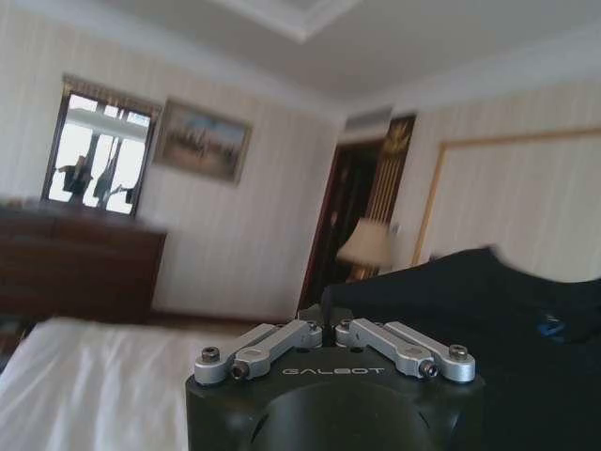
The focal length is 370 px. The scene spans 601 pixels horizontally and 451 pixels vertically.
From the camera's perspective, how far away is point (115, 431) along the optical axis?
2.982 feet

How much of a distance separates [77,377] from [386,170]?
2578 millimetres

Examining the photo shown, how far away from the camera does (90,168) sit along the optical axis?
2.985 metres

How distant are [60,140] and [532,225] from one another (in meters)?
3.304

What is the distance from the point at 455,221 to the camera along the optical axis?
7.817ft

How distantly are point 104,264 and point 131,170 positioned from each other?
85.3cm

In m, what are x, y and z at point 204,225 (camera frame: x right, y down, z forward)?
(-0.921, -0.036, 3.480)

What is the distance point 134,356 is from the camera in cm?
130.2

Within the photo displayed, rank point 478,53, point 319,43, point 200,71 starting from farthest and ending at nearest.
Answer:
point 200,71, point 319,43, point 478,53

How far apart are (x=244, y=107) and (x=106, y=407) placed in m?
2.979

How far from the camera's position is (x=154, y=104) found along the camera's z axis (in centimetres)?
312.0

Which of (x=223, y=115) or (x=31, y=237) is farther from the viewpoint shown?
(x=223, y=115)

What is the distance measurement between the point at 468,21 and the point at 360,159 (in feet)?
5.884

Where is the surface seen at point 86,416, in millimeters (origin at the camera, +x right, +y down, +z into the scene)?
(-554, 481, 943)

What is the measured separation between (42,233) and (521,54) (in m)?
3.292

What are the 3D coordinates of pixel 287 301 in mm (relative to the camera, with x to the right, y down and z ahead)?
(-154, 762, 3965)

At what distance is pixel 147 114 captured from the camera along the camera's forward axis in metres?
3.106

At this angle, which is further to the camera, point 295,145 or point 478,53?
point 295,145

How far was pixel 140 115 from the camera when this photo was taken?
3.081 metres

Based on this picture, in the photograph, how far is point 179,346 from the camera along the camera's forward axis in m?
1.487

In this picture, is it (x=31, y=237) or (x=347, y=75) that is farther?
(x=347, y=75)

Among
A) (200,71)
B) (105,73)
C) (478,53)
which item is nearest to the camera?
(478,53)

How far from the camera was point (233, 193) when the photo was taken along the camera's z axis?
3.558 metres
